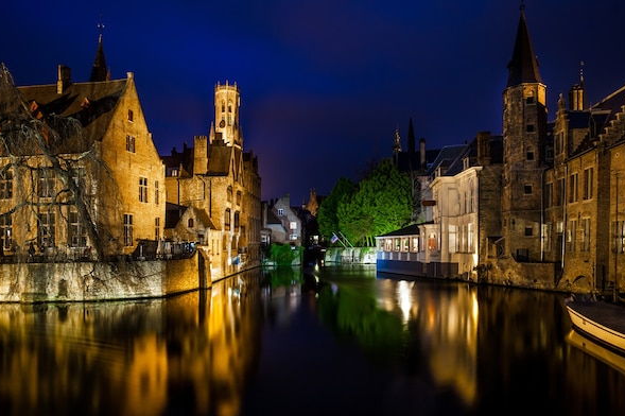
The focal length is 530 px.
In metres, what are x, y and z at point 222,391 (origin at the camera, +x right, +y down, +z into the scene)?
(-2.18, 4.42, 12.76)

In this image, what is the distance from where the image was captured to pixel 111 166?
3304 centimetres

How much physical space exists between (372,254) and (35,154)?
179ft

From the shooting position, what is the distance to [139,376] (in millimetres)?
14017

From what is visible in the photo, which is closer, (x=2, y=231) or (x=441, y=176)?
(x=2, y=231)

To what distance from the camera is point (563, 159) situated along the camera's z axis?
3321cm

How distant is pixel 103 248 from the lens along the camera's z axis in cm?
2289

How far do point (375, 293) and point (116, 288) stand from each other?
15703 mm

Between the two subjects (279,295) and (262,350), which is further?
(279,295)

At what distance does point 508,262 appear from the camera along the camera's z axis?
36.4 meters

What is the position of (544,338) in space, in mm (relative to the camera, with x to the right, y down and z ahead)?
(8360, 4677, 18913)

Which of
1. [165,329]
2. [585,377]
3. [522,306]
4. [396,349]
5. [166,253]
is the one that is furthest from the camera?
[166,253]

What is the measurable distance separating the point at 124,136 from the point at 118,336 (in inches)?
745

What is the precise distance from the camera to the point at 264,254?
231ft

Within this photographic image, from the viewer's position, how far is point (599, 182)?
28181 millimetres

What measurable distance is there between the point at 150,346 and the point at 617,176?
23.5 metres

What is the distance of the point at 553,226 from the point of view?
3484 centimetres

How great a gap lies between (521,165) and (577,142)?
483 cm

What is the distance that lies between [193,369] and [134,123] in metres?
25.0

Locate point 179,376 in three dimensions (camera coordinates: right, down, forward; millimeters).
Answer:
(-3511, 4451, 13986)

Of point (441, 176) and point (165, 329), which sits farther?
point (441, 176)

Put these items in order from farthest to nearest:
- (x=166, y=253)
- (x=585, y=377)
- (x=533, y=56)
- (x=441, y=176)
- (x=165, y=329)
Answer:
(x=441, y=176), (x=533, y=56), (x=166, y=253), (x=165, y=329), (x=585, y=377)

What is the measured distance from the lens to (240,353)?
16831 millimetres
